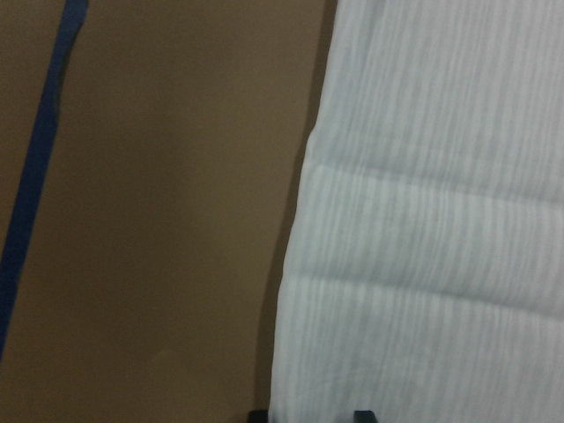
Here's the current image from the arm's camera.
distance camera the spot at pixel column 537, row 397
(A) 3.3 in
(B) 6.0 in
(B)
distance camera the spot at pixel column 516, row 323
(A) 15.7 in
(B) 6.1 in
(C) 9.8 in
(B)
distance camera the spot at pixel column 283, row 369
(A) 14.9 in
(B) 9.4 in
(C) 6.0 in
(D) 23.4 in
(C)
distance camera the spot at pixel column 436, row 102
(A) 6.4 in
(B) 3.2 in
(A)
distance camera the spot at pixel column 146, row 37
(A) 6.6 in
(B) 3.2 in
(A)
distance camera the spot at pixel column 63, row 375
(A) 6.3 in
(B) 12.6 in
(A)
